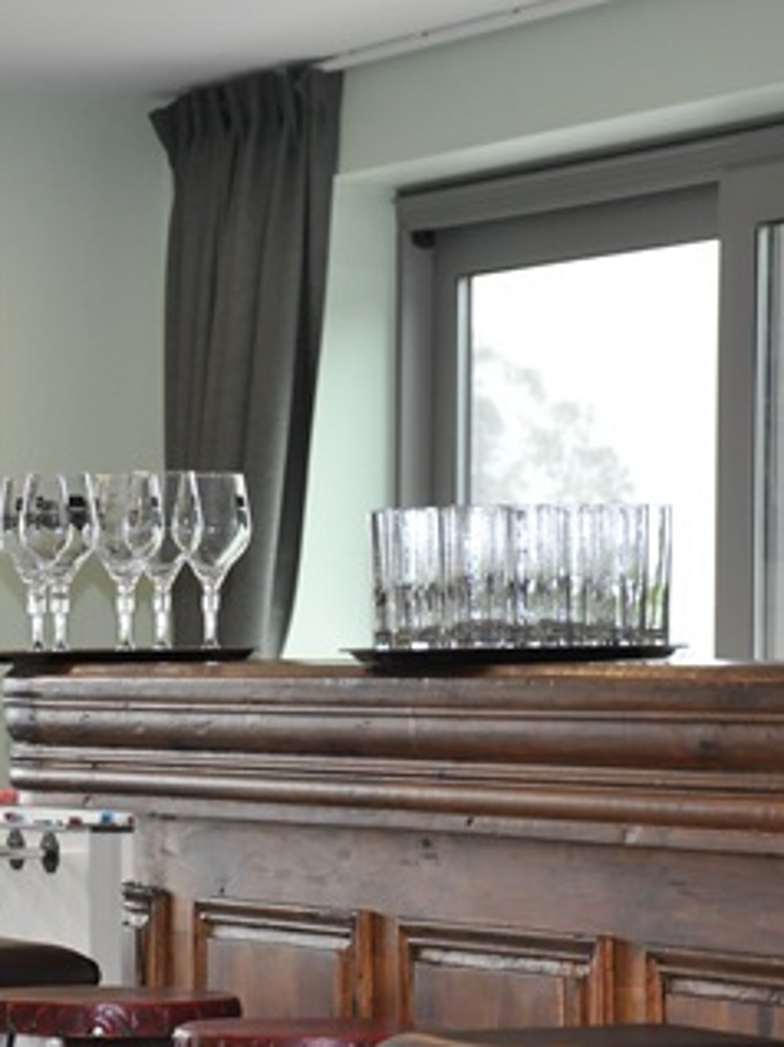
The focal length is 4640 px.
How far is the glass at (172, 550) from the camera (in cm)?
568.0
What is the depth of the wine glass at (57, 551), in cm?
562.0
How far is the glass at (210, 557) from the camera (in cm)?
560.0
